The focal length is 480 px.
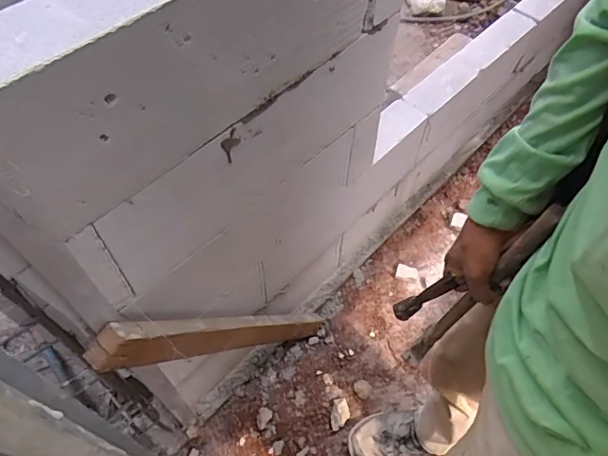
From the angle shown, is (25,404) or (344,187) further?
(344,187)

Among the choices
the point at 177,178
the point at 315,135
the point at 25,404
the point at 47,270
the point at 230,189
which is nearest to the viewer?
the point at 25,404

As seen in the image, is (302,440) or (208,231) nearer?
(208,231)

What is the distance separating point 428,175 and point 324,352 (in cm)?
68.4

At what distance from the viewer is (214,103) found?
583mm

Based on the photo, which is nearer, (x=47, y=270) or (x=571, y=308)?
(x=571, y=308)

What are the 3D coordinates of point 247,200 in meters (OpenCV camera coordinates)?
(-0.094, -0.045, 0.793)

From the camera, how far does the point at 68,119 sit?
44.4 cm

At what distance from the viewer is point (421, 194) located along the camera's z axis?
162.0 cm

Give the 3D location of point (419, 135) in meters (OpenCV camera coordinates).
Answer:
(0.306, -0.246, 1.264)

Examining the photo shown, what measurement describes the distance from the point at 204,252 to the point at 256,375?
613 millimetres

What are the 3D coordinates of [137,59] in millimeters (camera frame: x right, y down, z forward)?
(-158, -161, 455)

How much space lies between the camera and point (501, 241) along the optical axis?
543mm

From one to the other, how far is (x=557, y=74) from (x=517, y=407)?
329 millimetres

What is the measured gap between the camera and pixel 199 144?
1.991 feet

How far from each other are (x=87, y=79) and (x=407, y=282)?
1.215 m

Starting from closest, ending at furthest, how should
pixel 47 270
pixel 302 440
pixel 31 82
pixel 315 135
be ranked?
pixel 31 82, pixel 47 270, pixel 315 135, pixel 302 440

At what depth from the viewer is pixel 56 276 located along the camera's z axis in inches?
20.32

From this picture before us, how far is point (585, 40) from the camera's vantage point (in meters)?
0.406

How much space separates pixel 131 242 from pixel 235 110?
218mm

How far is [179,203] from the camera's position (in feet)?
2.152

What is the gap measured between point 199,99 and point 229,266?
1.290ft

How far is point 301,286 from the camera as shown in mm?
1254
